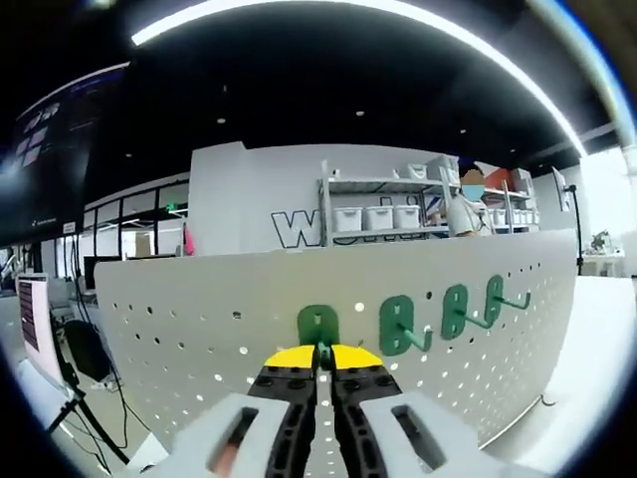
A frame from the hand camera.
[request] Give the depth of the surface at (197, 197) relative to the camera.
[reply] 2351 mm.
[request] what depth is the green hook near (318, 326) at
[reply] 123 mm.
[request] Is the surface at (232, 153) out past 2000 mm from the camera? (Y/N)
[reply] Y.
